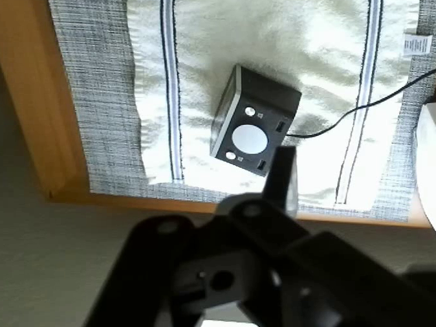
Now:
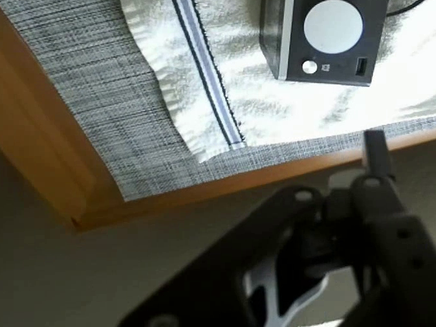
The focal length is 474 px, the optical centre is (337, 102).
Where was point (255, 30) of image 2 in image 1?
[211, 117]
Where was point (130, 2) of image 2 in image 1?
[140, 78]
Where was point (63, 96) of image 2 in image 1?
[77, 115]
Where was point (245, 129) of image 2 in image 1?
[186, 173]
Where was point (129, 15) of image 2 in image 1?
[137, 85]
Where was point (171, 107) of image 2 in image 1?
[143, 144]
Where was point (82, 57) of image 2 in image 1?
[99, 97]
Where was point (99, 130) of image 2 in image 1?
[92, 142]
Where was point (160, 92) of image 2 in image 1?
[139, 133]
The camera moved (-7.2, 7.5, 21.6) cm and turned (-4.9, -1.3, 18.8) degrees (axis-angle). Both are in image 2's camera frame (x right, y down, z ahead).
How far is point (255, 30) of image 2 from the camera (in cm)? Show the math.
Match in image 1: (211, 117)
Lens distortion: small
Without the rotation = (211, 117) rotated by (4.9, 1.3, -18.8) degrees = (227, 115)
Shift in y = 115 − 30 = 85 px
Pixels from centre = 115 − 102 = 13 px
Depth = (focal length × move down − pixels from centre × move ahead) ÷ shift = (474 × 7.5 − 13 × 21.6) ÷ 85 = (3555 − 280.8) ÷ 85 = 3274.2 ÷ 85 = 38.5 cm
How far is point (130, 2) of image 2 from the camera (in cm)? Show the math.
Match in image 1: (140, 78)
Lens distortion: small
Without the rotation = (140, 78) rotated by (4.9, 1.3, -18.8) degrees = (148, 101)
Shift in y = 101 − 2 = 99 px
Pixels from centre = 101 − 102 = -1 px
Depth = (focal length × move down − pixels from centre × move ahead) ÷ shift = (474 × 7.5 − (-1) × 21.6) ÷ 99 = (3555 − (-21.6)) ÷ 99 = 3576.6 ÷ 99 = 36.1 cm
